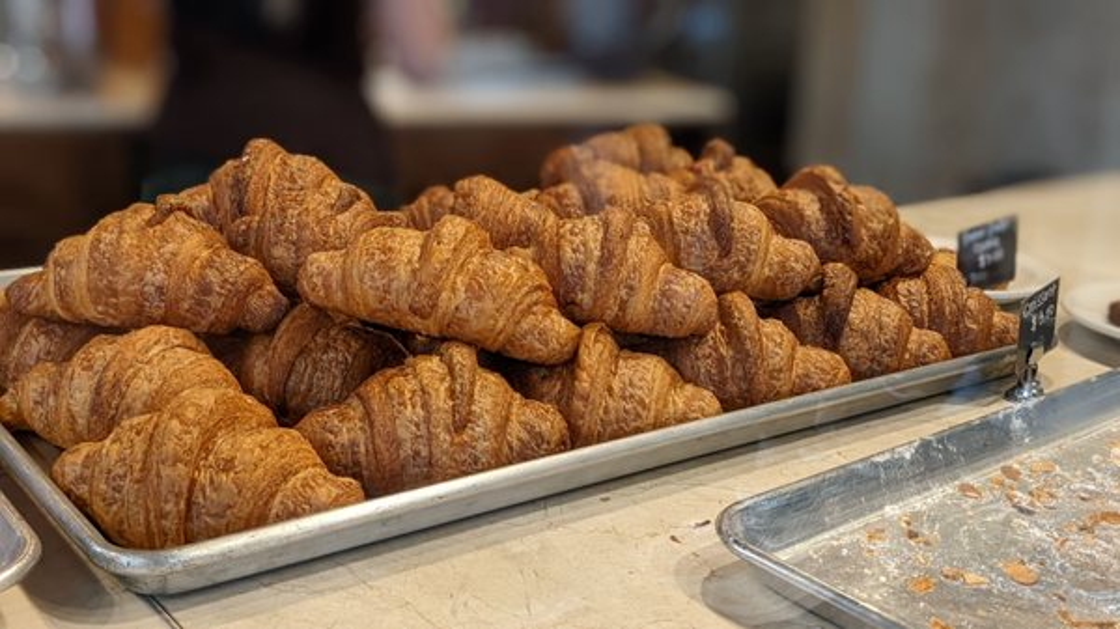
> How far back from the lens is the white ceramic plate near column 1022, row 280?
It's 133.8 cm away.
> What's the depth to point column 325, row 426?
99.9 cm or so.
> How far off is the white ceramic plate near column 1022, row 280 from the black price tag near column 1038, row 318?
Roughly 17.3 cm in a straight line.
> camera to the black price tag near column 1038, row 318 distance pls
The depth is 117.0 cm.
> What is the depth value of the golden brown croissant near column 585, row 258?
Somewhere near 106.6 cm.
